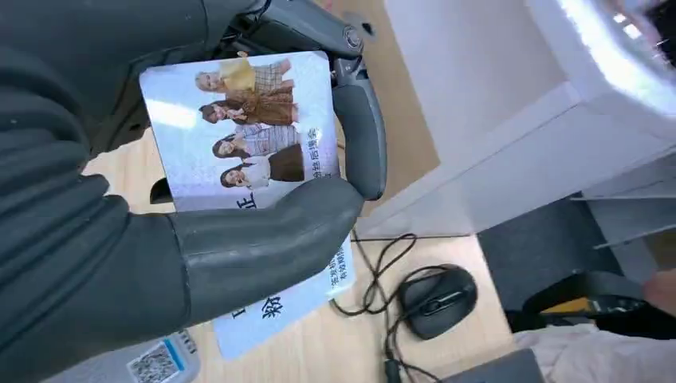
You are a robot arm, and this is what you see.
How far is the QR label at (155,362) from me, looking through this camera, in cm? 21.4 centimeters.
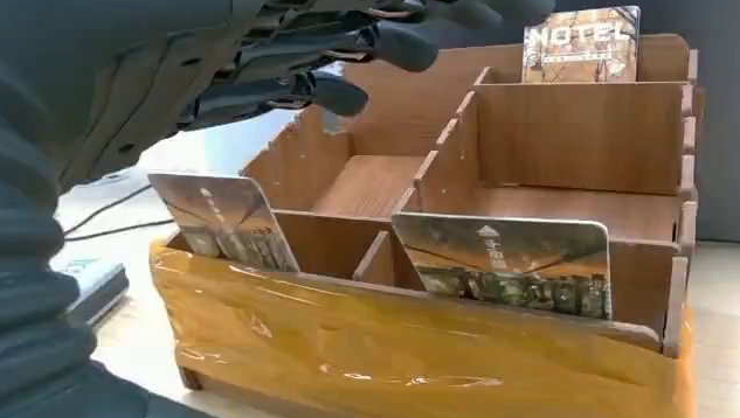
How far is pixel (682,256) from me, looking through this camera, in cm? 12.0 centimeters.
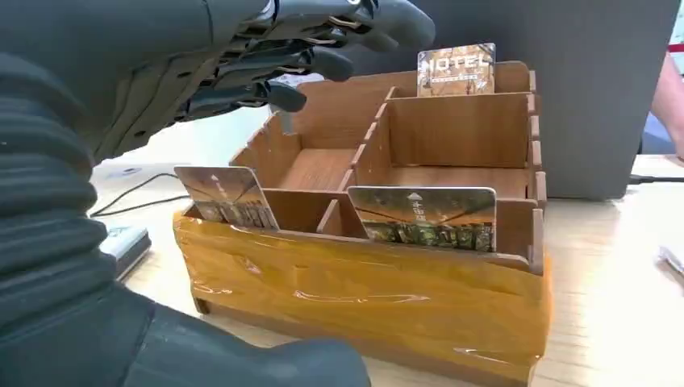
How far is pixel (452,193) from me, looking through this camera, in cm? 10.8 centimeters.
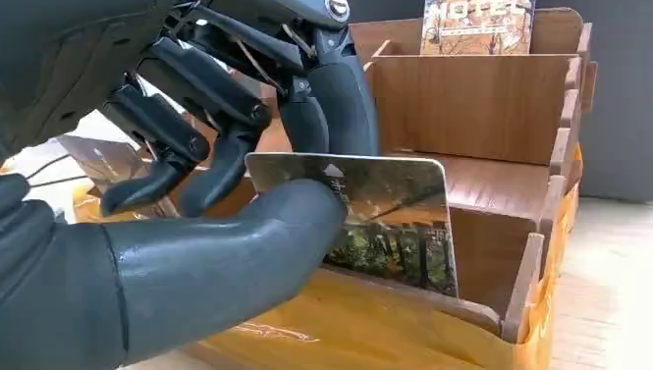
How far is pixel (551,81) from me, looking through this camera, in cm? 17.6 centimeters.
